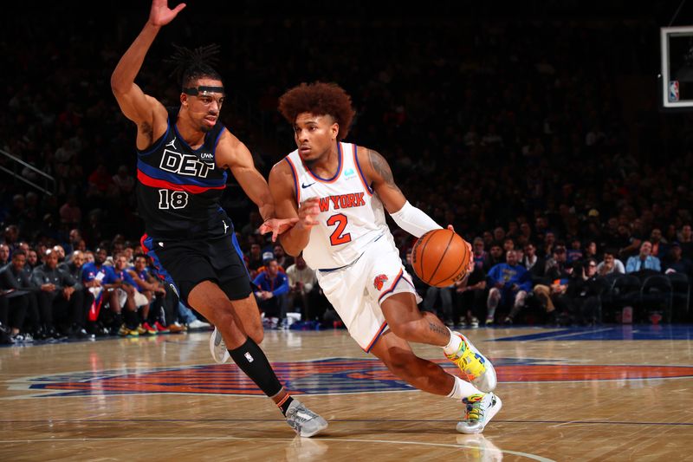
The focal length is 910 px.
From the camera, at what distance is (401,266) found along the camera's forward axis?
5203 millimetres

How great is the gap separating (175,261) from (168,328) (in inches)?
405

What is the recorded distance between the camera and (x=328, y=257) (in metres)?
5.29

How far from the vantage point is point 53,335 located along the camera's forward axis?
546 inches

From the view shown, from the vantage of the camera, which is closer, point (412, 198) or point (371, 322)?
point (371, 322)

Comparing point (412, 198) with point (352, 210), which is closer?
point (352, 210)

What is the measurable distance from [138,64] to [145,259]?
1072 centimetres

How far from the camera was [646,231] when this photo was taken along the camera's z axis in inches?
625

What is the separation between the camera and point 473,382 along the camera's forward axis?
514cm

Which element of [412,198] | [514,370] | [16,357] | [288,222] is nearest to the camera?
[288,222]

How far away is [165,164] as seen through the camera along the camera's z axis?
5.55 metres

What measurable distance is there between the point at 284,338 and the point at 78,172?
22.4ft

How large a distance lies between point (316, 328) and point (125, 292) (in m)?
3.39

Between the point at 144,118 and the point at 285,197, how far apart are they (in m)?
1.03

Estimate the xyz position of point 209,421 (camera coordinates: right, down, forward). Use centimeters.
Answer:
(-83, 116, 555)

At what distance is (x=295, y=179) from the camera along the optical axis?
207 inches

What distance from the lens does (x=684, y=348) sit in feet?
32.7

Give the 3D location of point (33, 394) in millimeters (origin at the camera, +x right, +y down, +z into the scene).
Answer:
(-2465, 1289, 7199)

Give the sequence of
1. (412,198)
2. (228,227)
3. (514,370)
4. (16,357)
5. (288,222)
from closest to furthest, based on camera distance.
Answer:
1. (288,222)
2. (228,227)
3. (514,370)
4. (16,357)
5. (412,198)

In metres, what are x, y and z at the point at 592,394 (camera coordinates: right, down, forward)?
(1.69, 1.13, 6.30)

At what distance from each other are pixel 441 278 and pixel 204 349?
22.8ft

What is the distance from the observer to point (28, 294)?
1319 centimetres

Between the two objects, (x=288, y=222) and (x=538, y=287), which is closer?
(x=288, y=222)
